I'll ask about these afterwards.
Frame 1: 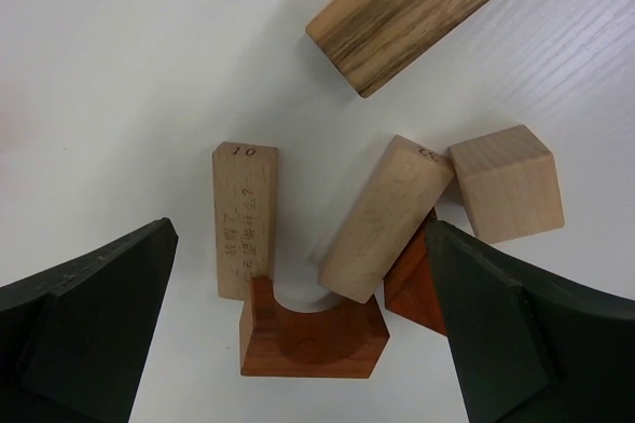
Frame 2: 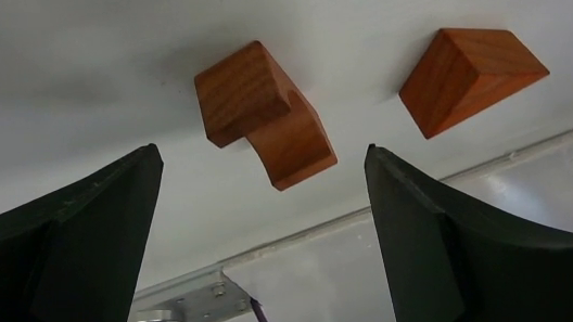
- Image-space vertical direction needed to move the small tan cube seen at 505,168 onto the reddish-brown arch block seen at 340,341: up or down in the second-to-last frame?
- Down.
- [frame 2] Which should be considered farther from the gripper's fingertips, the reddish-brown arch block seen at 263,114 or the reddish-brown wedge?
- The reddish-brown wedge.
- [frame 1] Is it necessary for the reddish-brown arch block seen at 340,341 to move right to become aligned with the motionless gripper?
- No.
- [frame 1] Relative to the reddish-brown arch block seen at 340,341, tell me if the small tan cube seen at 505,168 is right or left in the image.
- Right.
